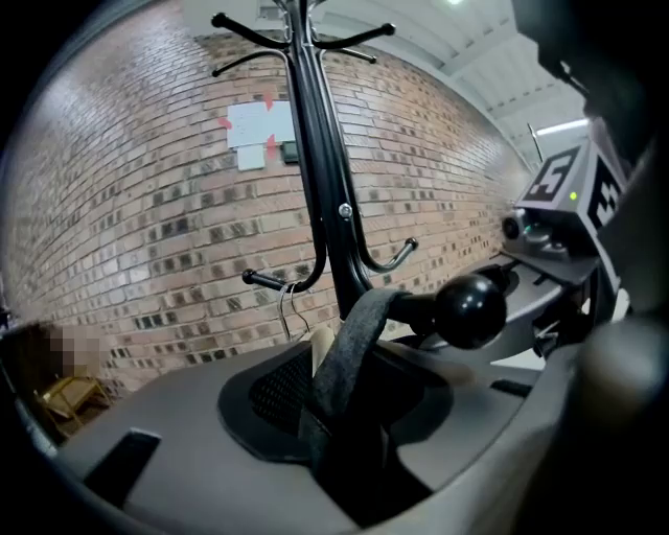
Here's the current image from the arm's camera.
What's the depth of pixel (207, 310) in this frame?
In camera coordinates, pixel (207, 310) has a depth of 438mm.

How far do you reckon pixel (383, 255) is from pixel (198, 286)?
Taking depth into account, pixel (383, 255) and pixel (198, 286) are 697mm apart.

Can you see whether pixel (198, 286) or pixel (448, 211) is farther from the camera?
Of pixel (198, 286) and pixel (448, 211), the one sitting further away is pixel (448, 211).

Estimate the true distance between pixel (207, 310) and pixel (448, 211).
The direct distance between pixel (207, 310) and pixel (448, 211) works out to 1236mm.

In three-dimensional space, how far apart are pixel (299, 122) and pixel (396, 271)?
distance from pixel (299, 122) to pixel (396, 271) is roughly 645mm

If I'm looking through this camera, how far away is pixel (383, 255)?
In camera coordinates, pixel (383, 255) has a depth of 640mm.

Now determine: pixel (299, 122) or pixel (396, 271), which is farther from the camera?
Of pixel (299, 122) and pixel (396, 271), the one farther from the camera is pixel (396, 271).

